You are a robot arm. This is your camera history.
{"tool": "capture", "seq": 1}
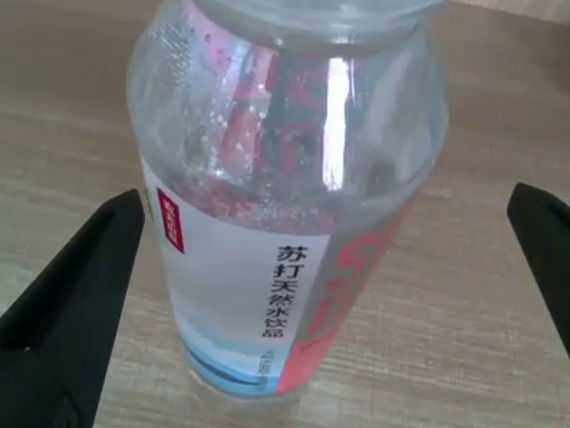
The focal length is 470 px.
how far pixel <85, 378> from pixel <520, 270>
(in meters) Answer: 0.238
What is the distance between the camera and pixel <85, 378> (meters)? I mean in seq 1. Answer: 0.085
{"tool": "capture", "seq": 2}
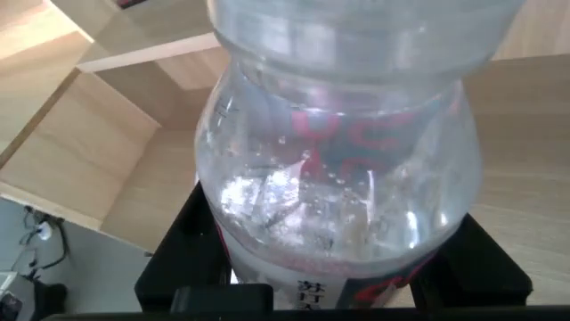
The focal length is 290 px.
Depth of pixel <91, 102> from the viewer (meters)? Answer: 0.701
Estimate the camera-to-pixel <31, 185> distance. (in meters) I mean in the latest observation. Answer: 0.623
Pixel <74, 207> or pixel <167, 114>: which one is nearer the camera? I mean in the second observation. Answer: pixel <74, 207>
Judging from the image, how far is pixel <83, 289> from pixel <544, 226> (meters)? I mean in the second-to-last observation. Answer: 0.097
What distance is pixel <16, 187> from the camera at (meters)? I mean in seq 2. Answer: 0.601
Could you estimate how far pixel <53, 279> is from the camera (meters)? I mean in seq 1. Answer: 0.085
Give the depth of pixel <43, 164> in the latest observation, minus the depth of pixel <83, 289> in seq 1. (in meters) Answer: 0.546
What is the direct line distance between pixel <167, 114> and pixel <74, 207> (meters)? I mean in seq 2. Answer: 0.340
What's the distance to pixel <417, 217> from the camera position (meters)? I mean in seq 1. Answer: 0.265
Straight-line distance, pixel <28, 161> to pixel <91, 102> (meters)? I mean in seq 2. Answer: 0.189
